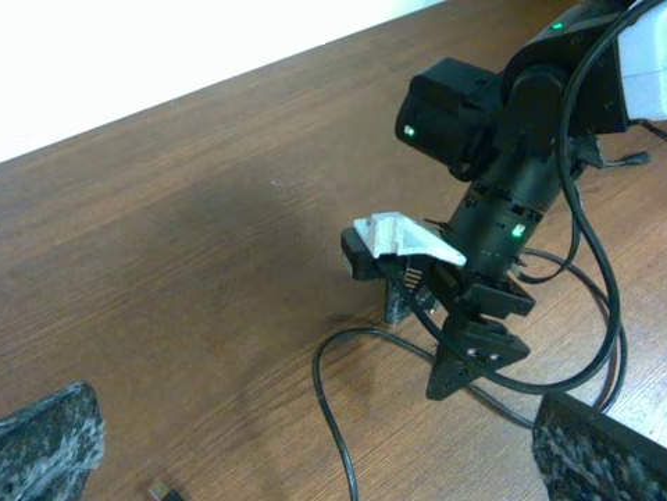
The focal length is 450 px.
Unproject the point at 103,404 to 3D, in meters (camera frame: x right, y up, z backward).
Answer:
(-0.195, -0.130, -0.377)

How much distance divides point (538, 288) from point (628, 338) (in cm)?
9.8

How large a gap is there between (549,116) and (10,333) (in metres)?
0.466

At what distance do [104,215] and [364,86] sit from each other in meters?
0.384

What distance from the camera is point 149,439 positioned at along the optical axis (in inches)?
14.38

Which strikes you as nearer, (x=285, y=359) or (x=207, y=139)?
(x=285, y=359)

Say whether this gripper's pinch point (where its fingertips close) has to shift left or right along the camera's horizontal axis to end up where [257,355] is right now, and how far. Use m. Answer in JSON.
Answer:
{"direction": "left", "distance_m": 0.067}

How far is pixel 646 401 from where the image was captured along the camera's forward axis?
1.388 ft

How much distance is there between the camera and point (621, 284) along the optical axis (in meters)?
0.494

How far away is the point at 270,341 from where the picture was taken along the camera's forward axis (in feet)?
1.383

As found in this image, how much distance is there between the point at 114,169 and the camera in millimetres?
518

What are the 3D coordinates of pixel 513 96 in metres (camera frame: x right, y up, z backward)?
(0.104, 0.089, -0.262)

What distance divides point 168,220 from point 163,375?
0.562 ft

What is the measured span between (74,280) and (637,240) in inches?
24.37

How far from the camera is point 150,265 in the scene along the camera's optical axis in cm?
45.4

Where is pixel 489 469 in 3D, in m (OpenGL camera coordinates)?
(0.131, -0.184, -0.378)

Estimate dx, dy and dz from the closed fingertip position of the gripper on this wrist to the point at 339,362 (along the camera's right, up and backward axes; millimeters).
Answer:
(8, -69, -321)

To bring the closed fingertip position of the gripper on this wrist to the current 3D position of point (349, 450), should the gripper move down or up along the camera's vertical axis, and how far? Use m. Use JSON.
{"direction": "down", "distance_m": 0.133}

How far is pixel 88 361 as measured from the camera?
0.395 metres

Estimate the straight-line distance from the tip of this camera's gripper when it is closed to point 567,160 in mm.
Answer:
230

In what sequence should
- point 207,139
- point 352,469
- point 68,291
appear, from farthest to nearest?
point 207,139 → point 68,291 → point 352,469

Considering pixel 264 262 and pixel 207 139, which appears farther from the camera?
pixel 207 139

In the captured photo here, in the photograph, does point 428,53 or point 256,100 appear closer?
point 256,100

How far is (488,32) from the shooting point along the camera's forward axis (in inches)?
29.43

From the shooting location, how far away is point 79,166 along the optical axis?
516 millimetres

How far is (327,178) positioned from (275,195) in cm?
6.6

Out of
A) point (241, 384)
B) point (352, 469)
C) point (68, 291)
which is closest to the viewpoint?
point (352, 469)
